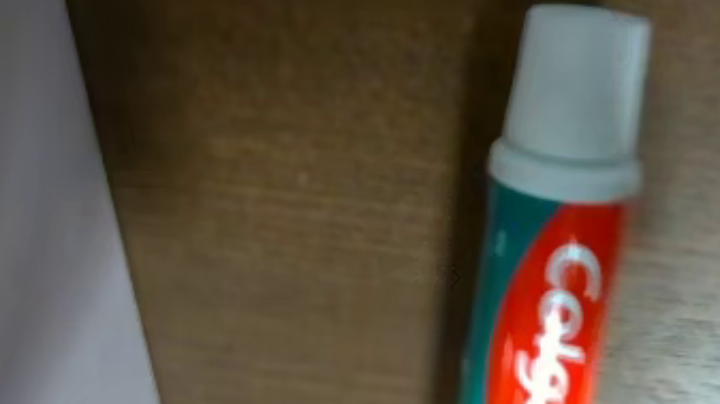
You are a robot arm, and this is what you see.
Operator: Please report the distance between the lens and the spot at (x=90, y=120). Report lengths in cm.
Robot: 12.7 centimeters
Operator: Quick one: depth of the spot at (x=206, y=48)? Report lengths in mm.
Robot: 118 millimeters
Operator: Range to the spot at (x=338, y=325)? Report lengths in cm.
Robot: 13.0 centimeters
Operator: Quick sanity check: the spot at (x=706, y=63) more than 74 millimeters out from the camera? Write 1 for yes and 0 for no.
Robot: 1
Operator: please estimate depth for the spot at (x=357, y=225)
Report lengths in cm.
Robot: 12.2 centimeters
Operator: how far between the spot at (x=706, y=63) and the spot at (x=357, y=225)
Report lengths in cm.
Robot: 6.2 centimeters
